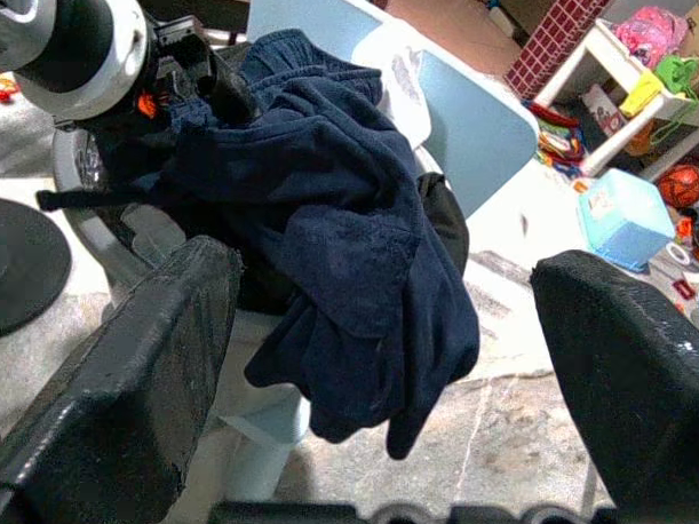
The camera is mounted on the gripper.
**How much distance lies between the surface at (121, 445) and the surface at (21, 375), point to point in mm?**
849 mm

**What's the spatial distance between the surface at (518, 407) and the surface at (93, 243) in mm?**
994 mm

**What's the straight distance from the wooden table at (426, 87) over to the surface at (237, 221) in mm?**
There isn't a wooden table in this view.

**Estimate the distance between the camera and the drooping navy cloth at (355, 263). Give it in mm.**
243 mm

